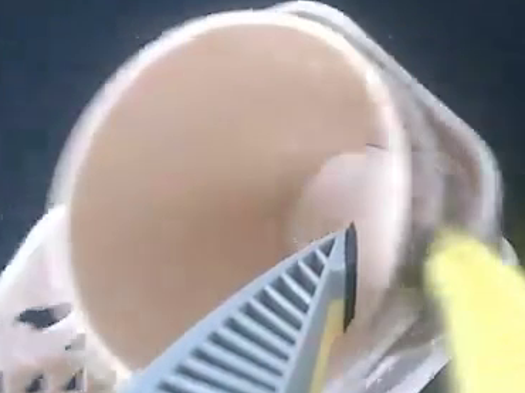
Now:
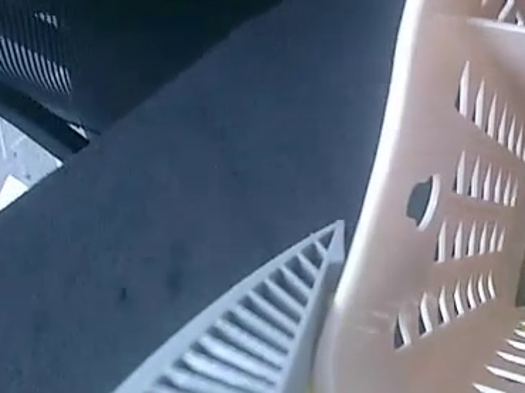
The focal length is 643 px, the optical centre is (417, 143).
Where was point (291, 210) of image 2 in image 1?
out of view
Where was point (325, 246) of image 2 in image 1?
moved
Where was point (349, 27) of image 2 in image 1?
out of view
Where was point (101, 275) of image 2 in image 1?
out of view
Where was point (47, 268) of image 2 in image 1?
out of view
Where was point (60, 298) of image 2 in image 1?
out of view
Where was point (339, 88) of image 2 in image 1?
out of view
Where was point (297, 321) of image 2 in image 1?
on the gripper
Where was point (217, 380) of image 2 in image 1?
on the gripper
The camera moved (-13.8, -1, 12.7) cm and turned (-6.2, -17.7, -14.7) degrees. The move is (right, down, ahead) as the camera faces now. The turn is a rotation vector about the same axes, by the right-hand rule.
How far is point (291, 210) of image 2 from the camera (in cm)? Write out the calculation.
In image 1: out of view, so can't triangulate
Depth: about 29.0 cm
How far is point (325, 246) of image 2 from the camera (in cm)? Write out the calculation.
In image 1: it moved, so can't triangulate
Depth: about 12.4 cm
